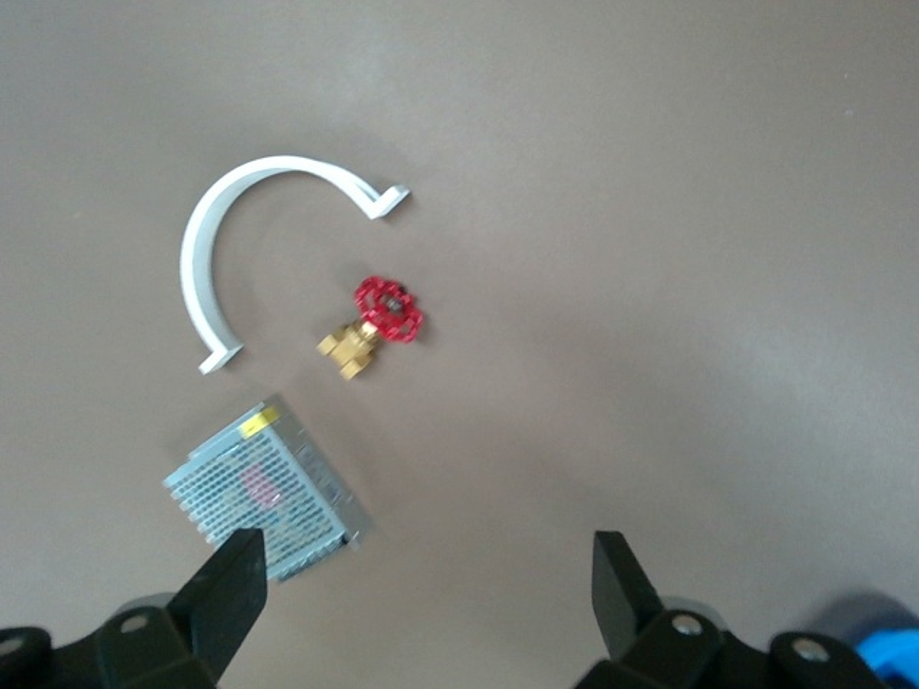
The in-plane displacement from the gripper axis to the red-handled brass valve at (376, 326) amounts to 4.7 centimetres left and 6.0 centimetres up.
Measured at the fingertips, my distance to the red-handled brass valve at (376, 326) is 21.8 centimetres.
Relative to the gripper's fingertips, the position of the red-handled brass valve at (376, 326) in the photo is higher.
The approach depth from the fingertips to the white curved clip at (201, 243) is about 24.5 centimetres.
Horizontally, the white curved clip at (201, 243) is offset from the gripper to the left.
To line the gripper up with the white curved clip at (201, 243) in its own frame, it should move 17.9 centimetres left and 11.8 centimetres up.
